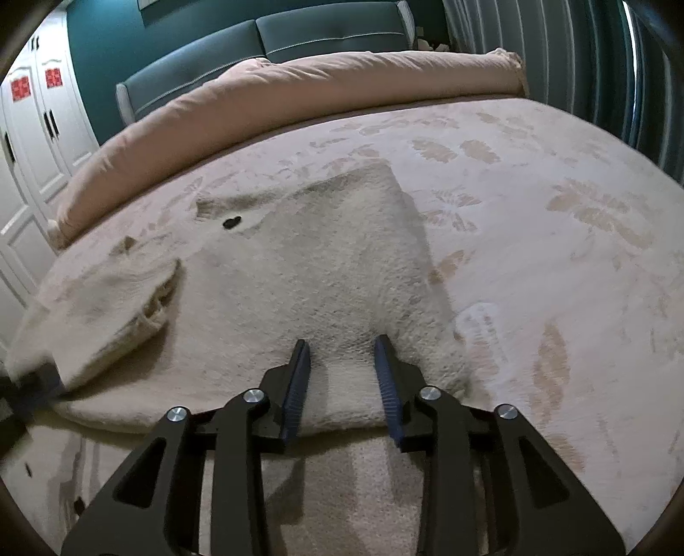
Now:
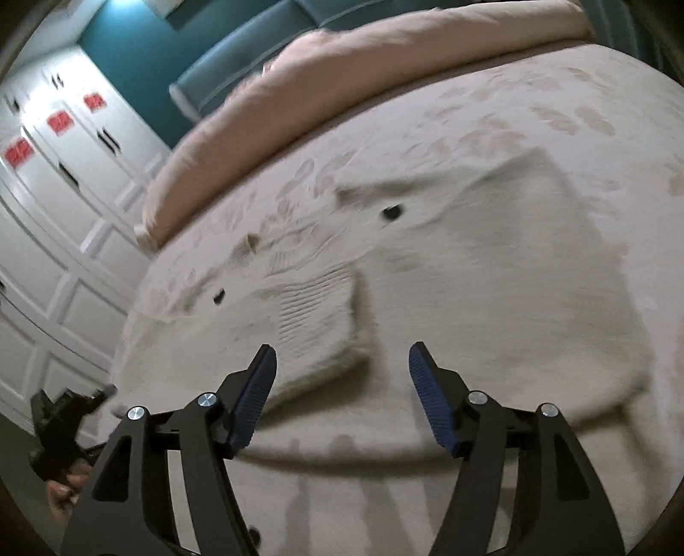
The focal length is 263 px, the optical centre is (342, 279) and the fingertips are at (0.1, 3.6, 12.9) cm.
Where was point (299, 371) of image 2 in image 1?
[107, 338]
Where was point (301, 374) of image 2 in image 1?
[108, 341]
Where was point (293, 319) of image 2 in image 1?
[124, 304]
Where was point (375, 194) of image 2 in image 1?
[226, 207]
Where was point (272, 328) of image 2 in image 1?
[111, 311]
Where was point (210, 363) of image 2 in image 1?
[62, 341]
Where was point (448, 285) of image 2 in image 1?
[247, 282]
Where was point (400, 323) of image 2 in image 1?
[198, 312]
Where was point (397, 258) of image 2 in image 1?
[212, 257]
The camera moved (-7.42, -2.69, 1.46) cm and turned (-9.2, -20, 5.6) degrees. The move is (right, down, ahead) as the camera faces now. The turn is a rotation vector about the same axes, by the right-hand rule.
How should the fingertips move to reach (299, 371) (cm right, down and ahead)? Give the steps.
Same point in image 1: (107, 338)
Lens distortion: too large to triangulate
Estimated depth ≈ 16.6 cm
Right of the camera ≈ -2.8 cm
Down from the camera ≈ 6.1 cm
Offset = (right, down, depth) - fingertips = (-2.8, 6.1, 16.6) - (0.1, 3.6, 12.9) = (-2.9, 2.5, 3.7) cm
Between the fingers? no
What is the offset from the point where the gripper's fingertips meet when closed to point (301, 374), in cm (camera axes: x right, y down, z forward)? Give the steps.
Same point in image 1: (108, 341)
Lens distortion: too large to triangulate
Estimated depth ≈ 16.3 cm
Right of the camera ≈ -2.7 cm
Down from the camera ≈ 6.2 cm
Offset = (right, down, depth) - fingertips = (-2.7, 6.2, 16.3) - (0.1, 3.6, 12.9) = (-2.8, 2.6, 3.4) cm
Between the fingers? no
